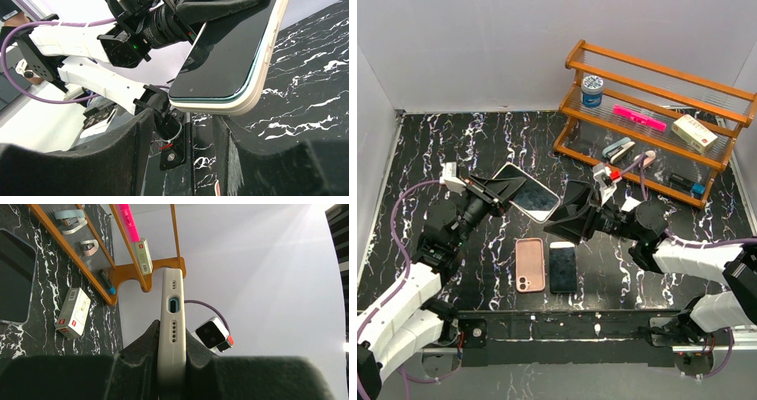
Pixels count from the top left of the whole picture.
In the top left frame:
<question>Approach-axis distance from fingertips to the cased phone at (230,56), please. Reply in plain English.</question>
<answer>It's 1.7 cm.</answer>
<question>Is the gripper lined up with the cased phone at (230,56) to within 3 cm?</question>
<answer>no</answer>
